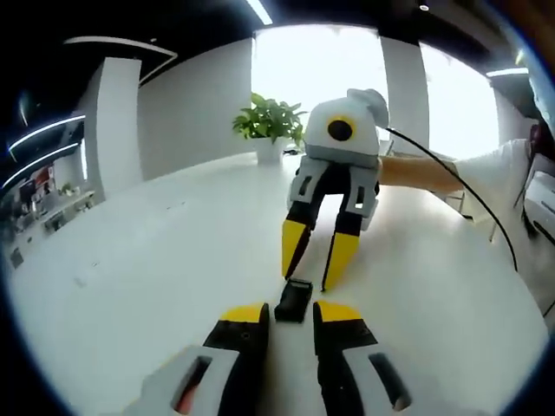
> Distance from camera to the spot at (360,94) minus distance to the small black plastic buckle located at (294,300): what is it? Answer in mm. A rough figure will do. Return JSON.
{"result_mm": 25}
> Identify the one closer to the camera: the spot at (414,138) or the spot at (159,197). Return JSON.
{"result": "spot at (159,197)"}
> So how far away from us is the spot at (333,203) in this picture? Answer in mm. A rough figure will do. Return JSON.
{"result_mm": 336}
> depth from camera for the spot at (367,314)
Answer in mm. A rough figure will do. Return JSON.
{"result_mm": 118}
> Guess how far the spot at (381,322) is from the lens. Answer in mm. A rough figure will do. Return JSON.
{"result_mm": 108}
> Check whether the distance from the camera to the spot at (292,249) is below 300mm. Return JSON.
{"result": true}
> I'm wondering how far the small black plastic buckle located at (294,300) is from the spot at (381,322). Answer in mm. A rough figure will do. Return JSON.
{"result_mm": 70}
